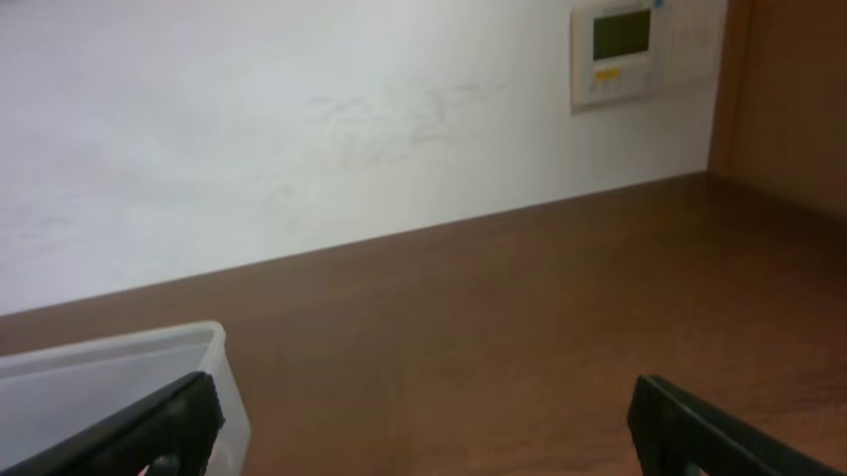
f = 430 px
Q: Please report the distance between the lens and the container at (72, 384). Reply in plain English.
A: In this image, the depth of the container is roughly 310 mm.
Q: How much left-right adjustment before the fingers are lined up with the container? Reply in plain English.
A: For the fingers to line up with the container, the hand should shift 254 mm left.
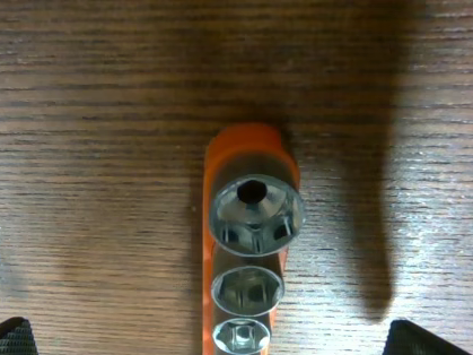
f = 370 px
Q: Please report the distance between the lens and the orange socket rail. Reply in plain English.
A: In this image, the depth of the orange socket rail is roughly 67 mm.
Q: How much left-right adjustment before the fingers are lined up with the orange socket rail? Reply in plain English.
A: For the fingers to line up with the orange socket rail, the hand should shift 7 mm right.
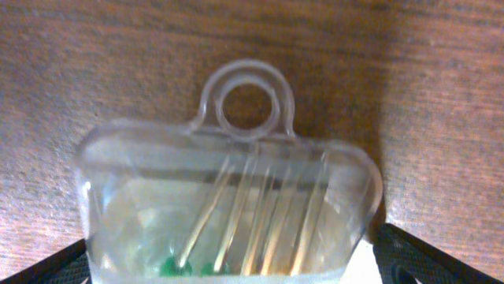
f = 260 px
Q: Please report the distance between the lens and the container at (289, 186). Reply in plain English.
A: In this image, the depth of the container is roughly 85 mm.
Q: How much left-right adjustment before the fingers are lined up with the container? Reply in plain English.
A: For the fingers to line up with the container, the hand should shift 13 mm right.
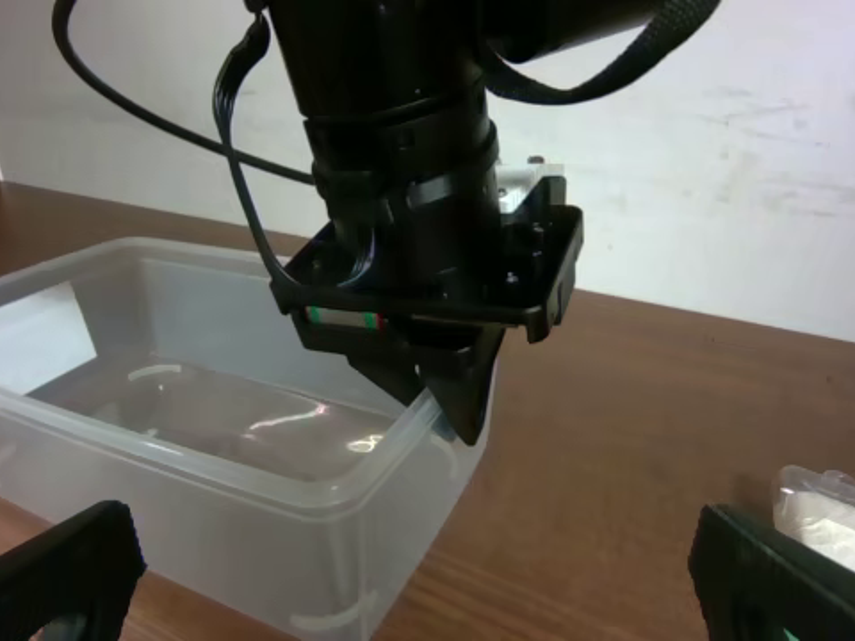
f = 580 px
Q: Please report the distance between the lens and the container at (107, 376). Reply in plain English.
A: In this image, the depth of the container at (107, 376) is roughly 431 mm.
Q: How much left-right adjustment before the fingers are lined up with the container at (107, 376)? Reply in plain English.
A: For the fingers to line up with the container at (107, 376), the hand should shift 228 mm left.
